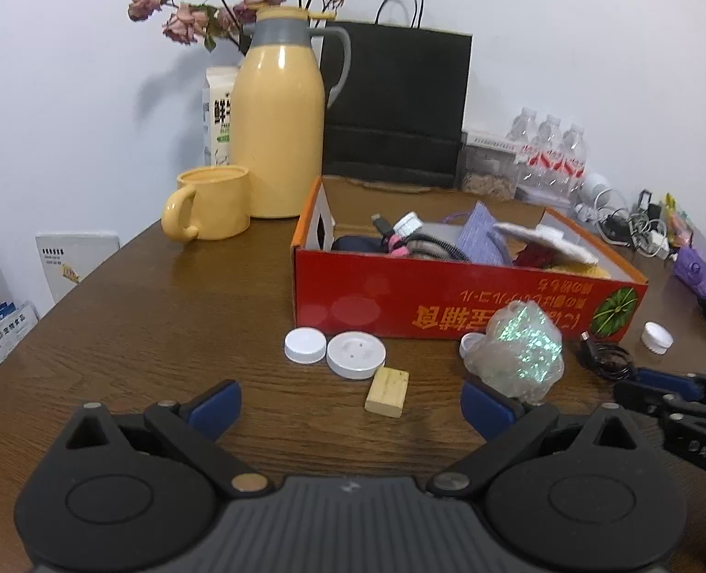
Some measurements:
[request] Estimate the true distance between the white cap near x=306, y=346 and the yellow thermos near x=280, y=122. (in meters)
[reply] About 0.321 m, straight-line.
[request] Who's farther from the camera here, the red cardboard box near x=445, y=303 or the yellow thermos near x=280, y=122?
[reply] Farther: the yellow thermos
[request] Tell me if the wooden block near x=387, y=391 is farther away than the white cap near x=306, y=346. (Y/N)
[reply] N.
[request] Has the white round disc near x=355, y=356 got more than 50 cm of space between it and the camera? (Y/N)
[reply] N.
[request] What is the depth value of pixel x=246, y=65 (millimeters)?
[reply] Its depth is about 383 mm.
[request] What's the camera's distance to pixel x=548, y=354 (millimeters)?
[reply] Roughly 183 mm.
